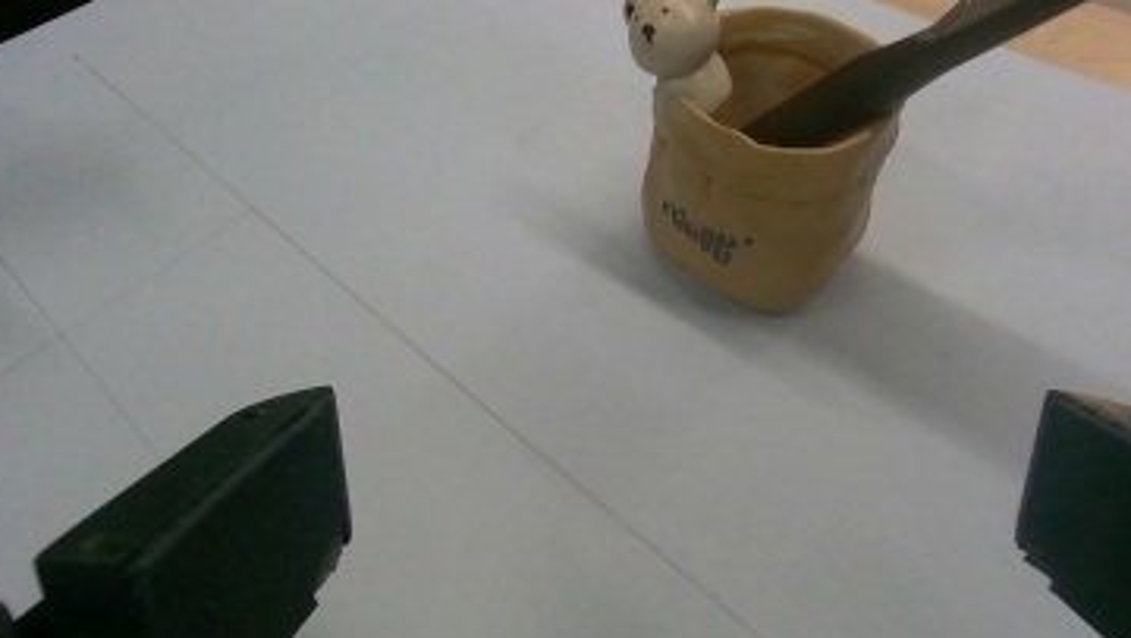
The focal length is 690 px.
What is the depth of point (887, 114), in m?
0.195
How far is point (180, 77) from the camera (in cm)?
37.1
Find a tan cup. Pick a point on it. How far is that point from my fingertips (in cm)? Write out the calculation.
Where the fingertips would meet: pixel (671, 416), depth ≈ 11.2 cm
Tan cup: pixel (755, 212), depth ≈ 21.3 cm
Forward = object depth - fingertip depth = 21.3 - 11.2 = 10.1 cm
Right of the fingertips ≈ 3.4 cm
Down from the fingertips ≈ -5.8 cm
Total distance = √(forward² + right² + down²) = √(10.1² + 3.4² + (-5.8)²) = 12.1 cm
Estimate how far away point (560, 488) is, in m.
0.227
